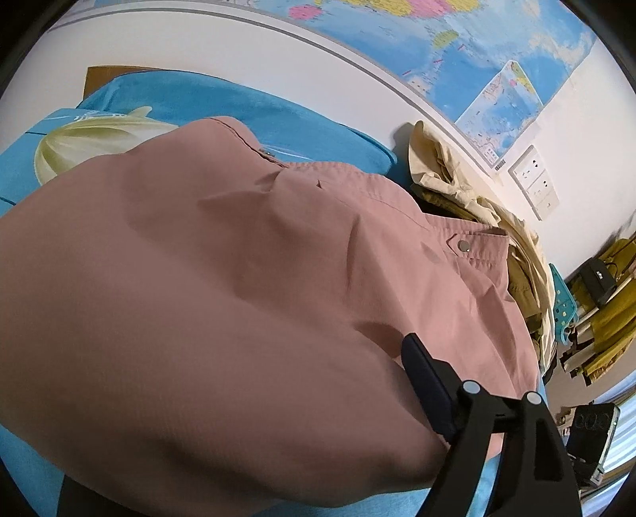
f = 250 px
the point at (247, 272)/the point at (261, 138) closer to camera - The point at (247, 272).
lens-to-point at (270, 170) distance - 15.7cm.
the point at (159, 243) to the point at (270, 170) dist - 9.4cm.
est. distance the point at (499, 198) to the point at (247, 272) - 53.3cm.
